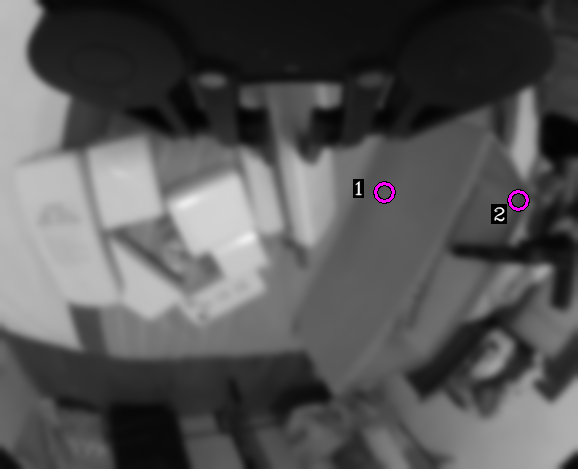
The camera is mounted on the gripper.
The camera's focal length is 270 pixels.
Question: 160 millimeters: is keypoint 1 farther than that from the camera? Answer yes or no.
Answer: yes

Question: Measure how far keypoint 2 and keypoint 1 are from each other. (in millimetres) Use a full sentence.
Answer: The segment joining keypoint 2 and keypoint 1 has a length of 225 millimeters.

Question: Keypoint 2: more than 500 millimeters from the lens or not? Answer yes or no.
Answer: no

